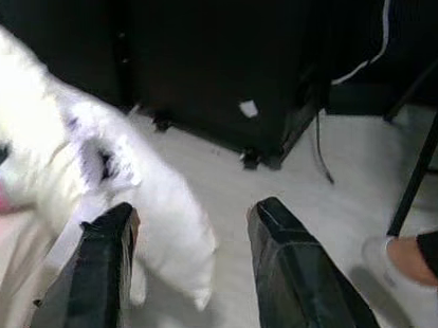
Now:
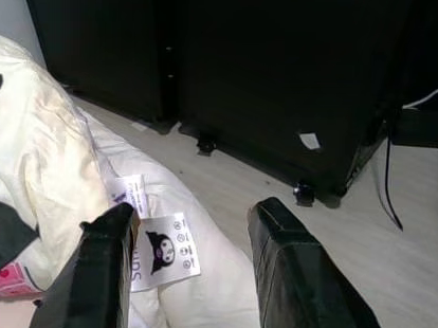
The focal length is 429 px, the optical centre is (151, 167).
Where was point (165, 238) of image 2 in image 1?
[112, 156]
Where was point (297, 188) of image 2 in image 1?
[243, 154]
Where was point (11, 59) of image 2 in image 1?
out of view
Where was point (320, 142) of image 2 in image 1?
[257, 109]
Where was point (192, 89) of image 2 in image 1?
[145, 71]
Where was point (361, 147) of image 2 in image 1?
[292, 112]
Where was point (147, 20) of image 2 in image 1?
[101, 8]
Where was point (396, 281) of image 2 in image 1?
[329, 227]
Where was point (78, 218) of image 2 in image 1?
[41, 134]
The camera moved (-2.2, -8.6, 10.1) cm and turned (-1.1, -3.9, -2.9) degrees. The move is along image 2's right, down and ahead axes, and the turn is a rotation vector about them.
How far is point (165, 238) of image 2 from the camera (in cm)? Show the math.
Same point in image 1: (112, 156)
Lens distortion: small
Corrected for the turn = (112, 156) rotated by (1.1, 3.9, 2.9) degrees = (142, 147)
Disparity in y = 147 - 238 = -91 px
Pixels from centre = 147 - 167 = -20 px
Depth = (focal length * move down - pixels from centre * move ahead) / disparity = (429 * (-8.6) - (-20) * 10.1) / (-91) = (-3689.4 - (-202)) / (-91) = -3487.4 / (-91) = 38.3 cm
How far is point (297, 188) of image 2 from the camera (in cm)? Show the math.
Same point in image 1: (243, 154)
Lens distortion: small
Corrected for the turn = (243, 154) rotated by (1.1, 3.9, 2.9) degrees = (275, 151)
Disparity in y = 151 - 188 = -37 px
Pixels from centre = 151 - 167 = -16 px
Depth = (focal length * move down - pixels from centre * move ahead) / disparity = (429 * (-8.6) - (-16) * 10.1) / (-37) = (-3689.4 - (-161.6)) / (-37) = -3527.8 / (-37) = 95.3 cm
